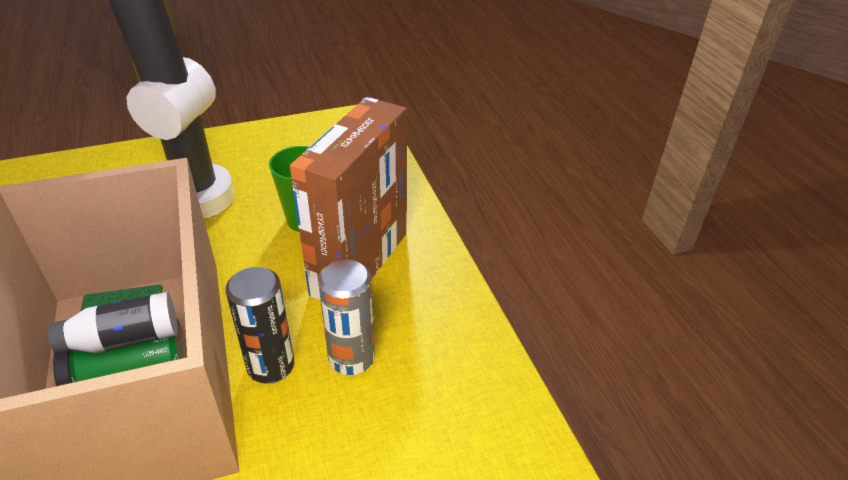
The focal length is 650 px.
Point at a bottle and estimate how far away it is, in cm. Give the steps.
Pixel: (115, 325)
Opposite edges: (107, 304), (116, 348)
Size in the image = sqrt((116 - 107)**2 + (348 - 304)**2) = 45 px
True size ~ 4.2 cm
Distance from the camera = focal length * true size / size in the image = 650 * 4.2 / 45 = 60.7 cm
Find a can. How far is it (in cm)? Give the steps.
Pixel: (261, 324)
Opposite edges: (236, 331), (286, 319)
Size in the image = sqrt((286 - 236)**2 + (331 - 319)**2) = 51 px
True size ~ 5.0 cm
Distance from the camera = focal length * true size / size in the image = 650 * 5.0 / 51 = 63.7 cm
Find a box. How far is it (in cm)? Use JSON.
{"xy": [353, 190], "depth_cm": 70.2}
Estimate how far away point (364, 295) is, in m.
0.643
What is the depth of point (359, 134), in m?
0.719
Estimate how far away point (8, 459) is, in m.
0.521
